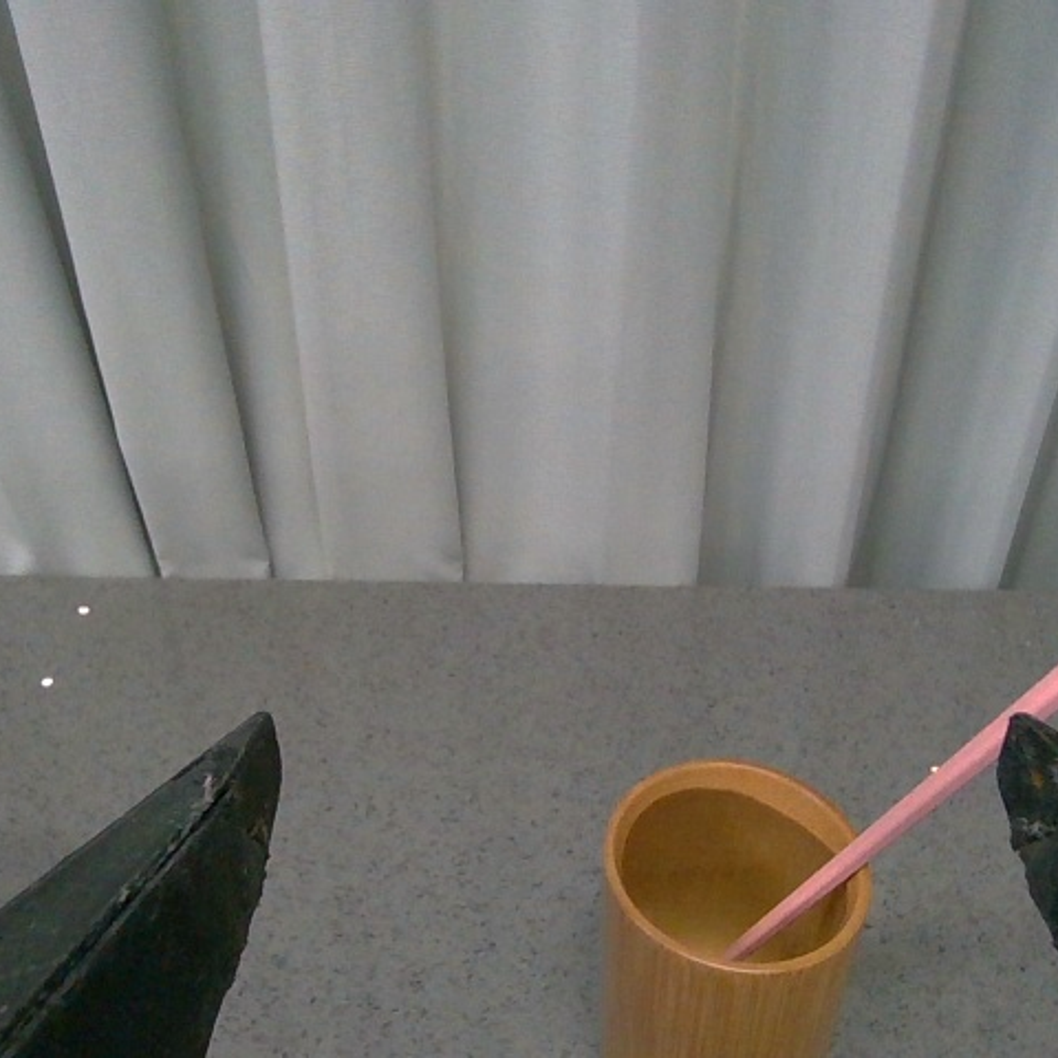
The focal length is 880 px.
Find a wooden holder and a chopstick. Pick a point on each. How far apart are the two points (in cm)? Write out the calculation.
Wooden holder: at (724, 973), depth: about 24.6 cm
Chopstick: at (922, 805), depth: about 24.9 cm
Difference across the image: about 7.4 cm
Depth difference = 24.9 - 24.6 = 0.3 cm
Total distance = sqrt(difference across the image^2 + depth difference^2) = sqrt(7.4^2 + 0.3^2) = 7.4 cm
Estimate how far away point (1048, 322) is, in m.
0.550
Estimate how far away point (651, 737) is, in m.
0.498
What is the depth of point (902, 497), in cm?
65.2
